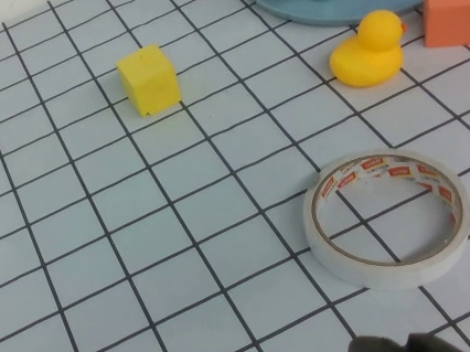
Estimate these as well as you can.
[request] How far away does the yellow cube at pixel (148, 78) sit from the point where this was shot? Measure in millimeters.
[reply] around 487mm
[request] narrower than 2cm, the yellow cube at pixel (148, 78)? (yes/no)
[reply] no
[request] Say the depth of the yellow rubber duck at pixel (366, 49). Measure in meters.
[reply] around 0.465m
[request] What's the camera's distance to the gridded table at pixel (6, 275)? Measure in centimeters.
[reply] around 45.1cm
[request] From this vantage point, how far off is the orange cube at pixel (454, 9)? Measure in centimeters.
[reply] around 46.4cm
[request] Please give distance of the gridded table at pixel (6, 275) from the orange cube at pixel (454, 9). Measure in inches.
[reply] around 14.0in
